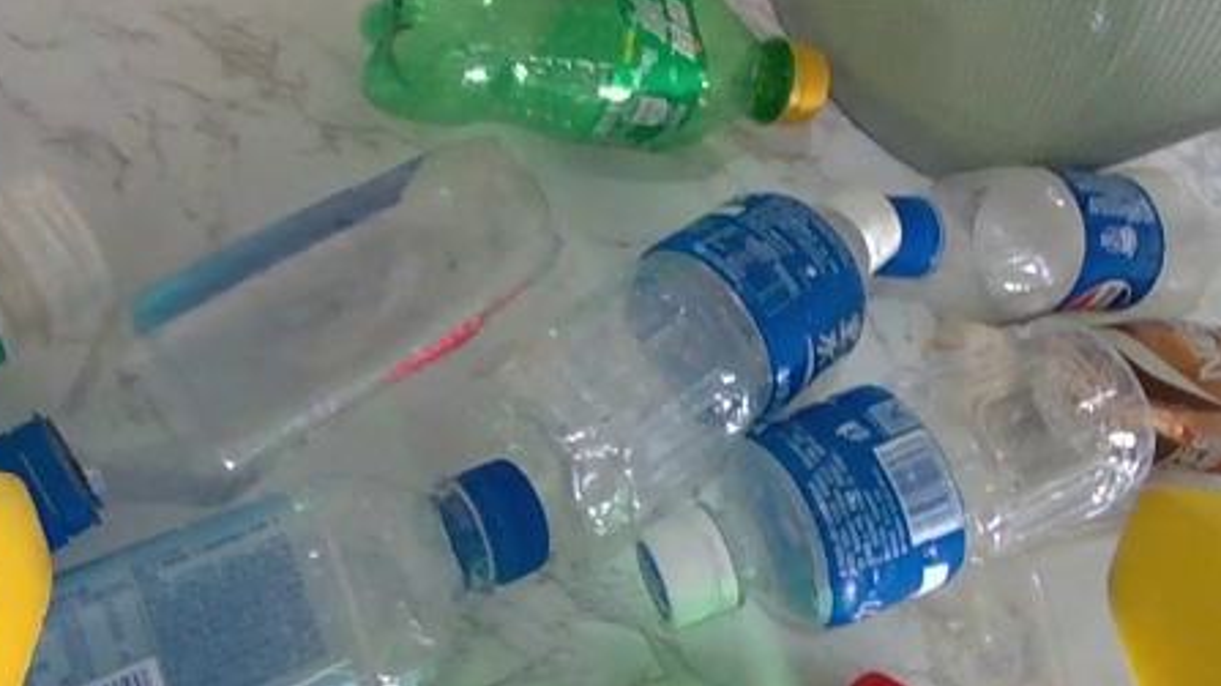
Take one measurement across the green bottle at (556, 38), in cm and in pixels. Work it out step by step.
Physical size ≈ 16.2 cm
Edges: (364, 15), (828, 72)
Size in pixels = √((828 - 364)² + (72 - 15)²) = 467 px
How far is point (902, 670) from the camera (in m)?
0.362
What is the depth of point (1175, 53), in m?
0.342
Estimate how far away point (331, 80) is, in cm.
34.8
